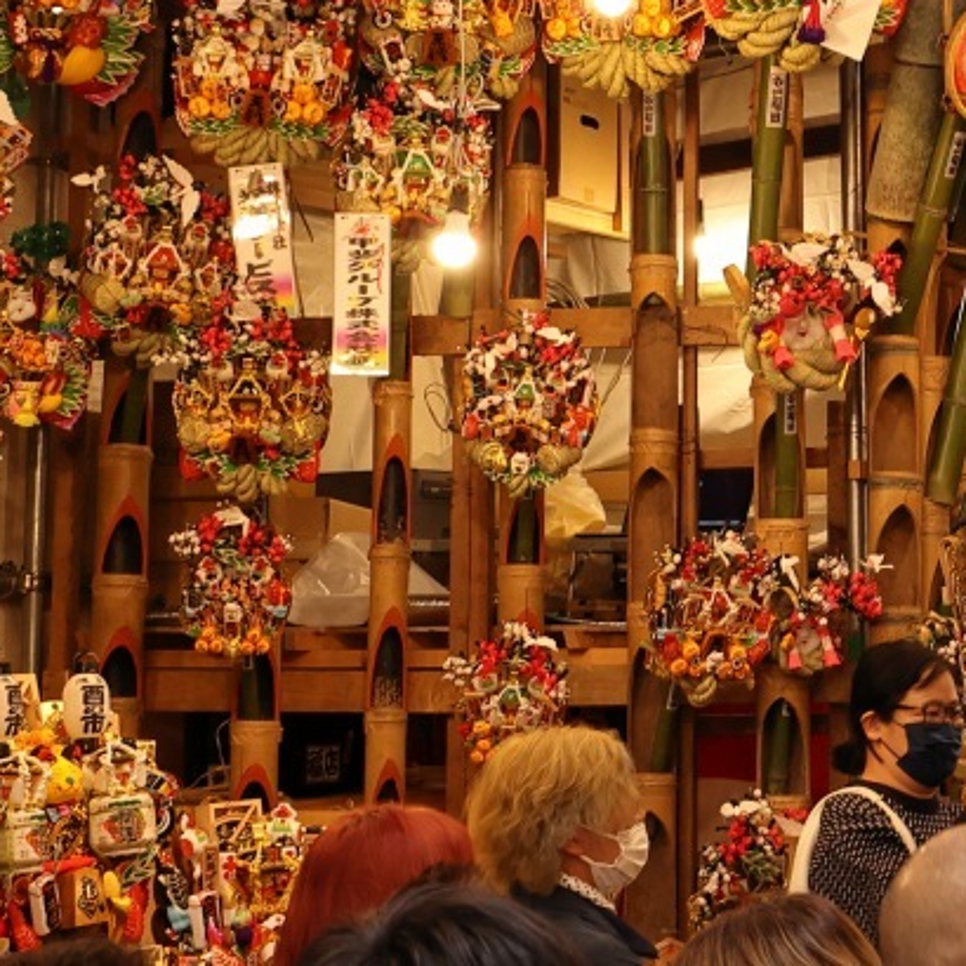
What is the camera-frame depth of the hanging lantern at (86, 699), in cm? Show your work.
Opposite edges: (85, 654), (90, 742)
Real size across the view ≈ 23.1 cm
Size in pixels = √((90 − 85)² + (742 − 654)²) = 88 px
Focal length ≈ 2180 px
Distance from the camera = focal length × real size / size in pixels = 2180 × 23.1 / 88 = 572.2 cm
